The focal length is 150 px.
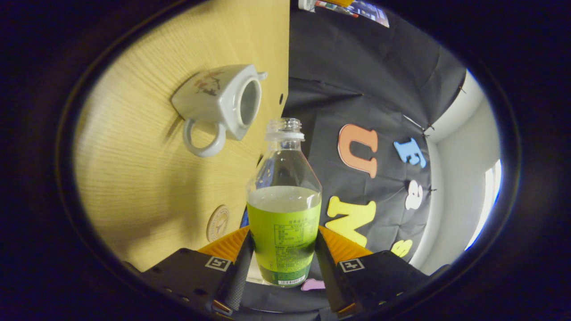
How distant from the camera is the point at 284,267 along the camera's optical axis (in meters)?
0.091

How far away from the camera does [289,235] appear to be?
8.9 centimetres

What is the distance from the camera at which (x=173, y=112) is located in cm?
11.5

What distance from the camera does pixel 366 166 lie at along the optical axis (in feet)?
2.488

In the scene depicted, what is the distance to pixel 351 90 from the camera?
0.827 metres

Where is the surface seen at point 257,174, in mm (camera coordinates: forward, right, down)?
(102, -22, 9)

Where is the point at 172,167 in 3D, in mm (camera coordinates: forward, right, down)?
(140, -149, 5)

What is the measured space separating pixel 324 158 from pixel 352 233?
0.492 meters

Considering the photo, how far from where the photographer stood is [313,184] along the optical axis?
99 millimetres

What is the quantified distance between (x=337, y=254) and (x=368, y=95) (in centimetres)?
115.8

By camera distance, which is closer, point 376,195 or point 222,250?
point 222,250

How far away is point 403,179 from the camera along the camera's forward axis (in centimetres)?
77.6

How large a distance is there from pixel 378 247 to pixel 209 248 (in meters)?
0.979

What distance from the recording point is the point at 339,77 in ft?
2.422

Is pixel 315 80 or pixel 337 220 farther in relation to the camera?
pixel 315 80

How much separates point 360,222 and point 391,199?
11.67 inches
